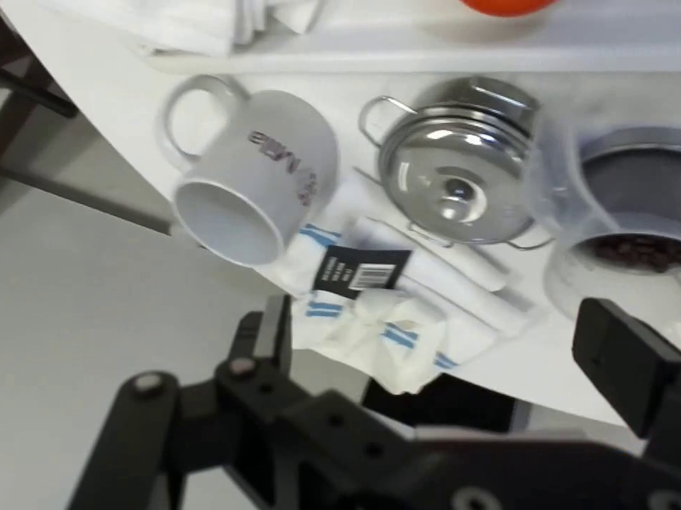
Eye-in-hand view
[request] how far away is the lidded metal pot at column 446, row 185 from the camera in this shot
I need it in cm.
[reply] ~29.2 centimetres.
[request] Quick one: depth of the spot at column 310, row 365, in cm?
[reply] ~75.5 centimetres.
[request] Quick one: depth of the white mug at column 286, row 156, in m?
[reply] ~0.323 metres.
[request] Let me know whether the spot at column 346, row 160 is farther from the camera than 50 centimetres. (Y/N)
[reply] N.
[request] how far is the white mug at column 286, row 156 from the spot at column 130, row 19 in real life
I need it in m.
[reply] ~0.113 metres.
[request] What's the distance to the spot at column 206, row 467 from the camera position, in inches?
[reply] ~4.5 inches.
